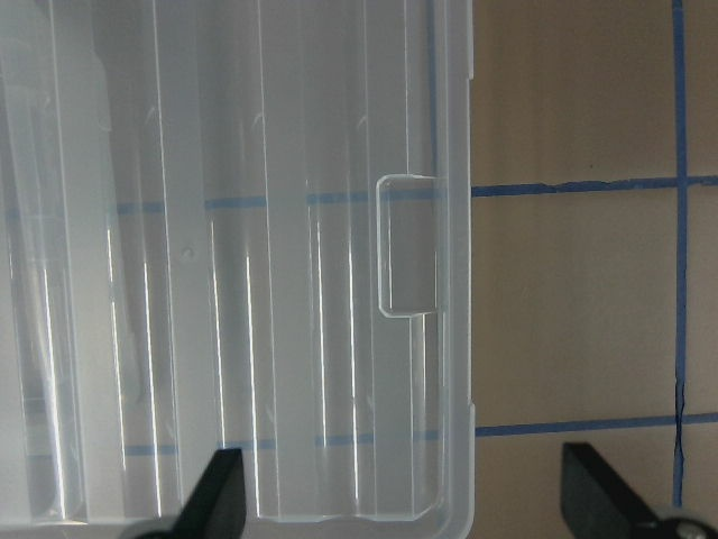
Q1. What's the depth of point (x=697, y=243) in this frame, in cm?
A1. Roughly 50.9 cm

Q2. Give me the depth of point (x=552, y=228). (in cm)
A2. Roughly 50.4 cm

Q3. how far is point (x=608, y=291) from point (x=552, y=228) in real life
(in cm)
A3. Roughly 8.5 cm

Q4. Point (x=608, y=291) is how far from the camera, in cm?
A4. Roughly 51.2 cm

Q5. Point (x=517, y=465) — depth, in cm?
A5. Roughly 52.9 cm

